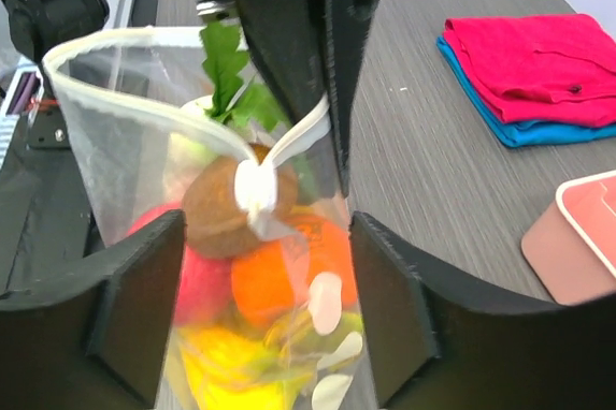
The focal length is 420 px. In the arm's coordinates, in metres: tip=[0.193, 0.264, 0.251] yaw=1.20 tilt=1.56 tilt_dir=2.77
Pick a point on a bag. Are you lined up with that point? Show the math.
Bag: at (266, 341)
Going straight down, the gripper lands at: (265, 222)
Offset right in the image ≈ 0.009 m
Offset up in the image ≈ -0.006 m
Image right, in the arm's axes = (cos(yaw), sin(yaw)) = (cos(1.20), sin(1.20)) = (0.362, 0.932)
Image up, in the arm's axes = (-sin(yaw), cos(yaw)) = (-0.932, 0.362)
Move = offset right * image right + offset up * image up = 0.009 * (0.362, 0.932) + (-0.006) * (-0.932, 0.362) = (0.009, 0.006) m
Target = tip + move = (0.193, 0.264) + (0.009, 0.006) = (0.202, 0.270) m
Distance to move = sqrt(0.009^2 + 0.006^2) = 0.011 m
Lined up (within 0.02 m)? 0.011 < 0.02, so yes
